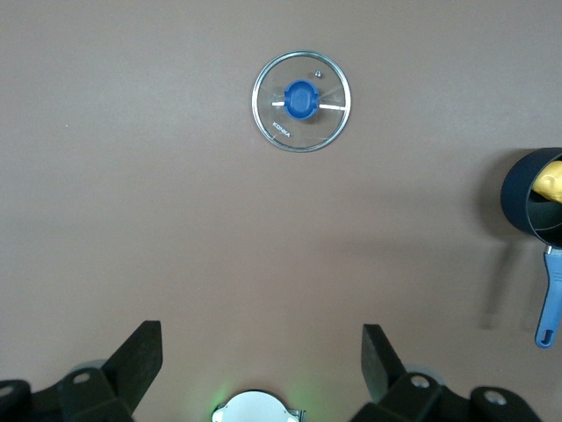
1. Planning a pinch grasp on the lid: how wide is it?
6.7 inches
